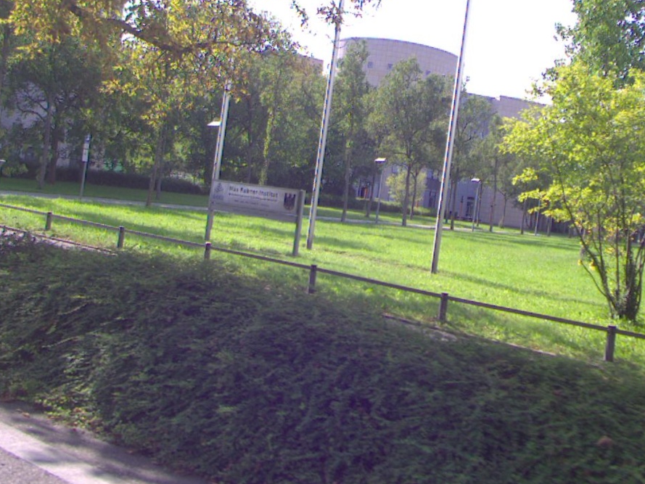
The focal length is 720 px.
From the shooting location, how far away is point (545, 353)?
8.19 m

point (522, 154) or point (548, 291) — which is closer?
point (522, 154)

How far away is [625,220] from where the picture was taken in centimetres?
1088

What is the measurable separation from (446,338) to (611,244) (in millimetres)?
4253

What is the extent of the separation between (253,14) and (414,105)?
3312cm

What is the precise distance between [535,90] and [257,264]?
17.4 ft

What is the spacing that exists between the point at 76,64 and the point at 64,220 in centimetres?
1614

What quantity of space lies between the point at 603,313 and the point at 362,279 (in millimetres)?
3921

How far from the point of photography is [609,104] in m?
11.5

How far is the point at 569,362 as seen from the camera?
7.99 meters

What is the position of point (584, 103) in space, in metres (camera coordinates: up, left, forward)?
(1.98, -3.90, 10.36)

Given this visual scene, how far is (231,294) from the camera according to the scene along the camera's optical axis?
5.46 meters

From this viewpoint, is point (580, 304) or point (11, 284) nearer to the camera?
point (11, 284)

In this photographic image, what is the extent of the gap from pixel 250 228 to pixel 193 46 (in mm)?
8699

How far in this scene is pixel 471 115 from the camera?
4336 centimetres

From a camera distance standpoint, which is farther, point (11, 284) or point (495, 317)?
point (495, 317)

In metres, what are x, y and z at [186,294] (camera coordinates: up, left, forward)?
(-0.37, 1.02, 5.49)

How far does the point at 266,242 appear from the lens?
56.0ft

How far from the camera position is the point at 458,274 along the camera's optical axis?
1505 centimetres

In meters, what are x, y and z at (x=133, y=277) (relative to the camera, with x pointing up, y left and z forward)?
(-0.27, 1.52, 5.86)

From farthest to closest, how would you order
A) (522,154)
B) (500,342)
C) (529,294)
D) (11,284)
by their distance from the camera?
(529,294) > (522,154) > (500,342) > (11,284)

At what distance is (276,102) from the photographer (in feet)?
97.9

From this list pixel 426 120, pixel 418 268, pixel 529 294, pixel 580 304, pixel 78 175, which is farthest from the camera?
pixel 78 175
